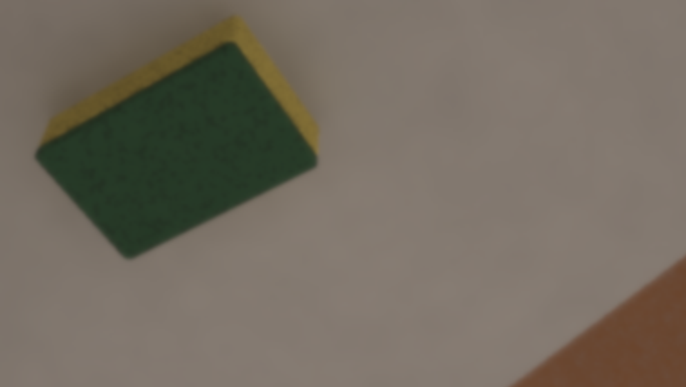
Input: camera to the sponge at pixel (181, 140) distance pls
Tell me briefly.
Output: About 42.4 centimetres from the camera.
Input: Let me know the depth of the spot at pixel (142, 20). Tell me briefly.
Output: About 42.7 centimetres from the camera.
Input: Looking at this photo, what's the depth of the spot at pixel (391, 80)? Tell me briefly.
Output: Close to 44.1 centimetres.
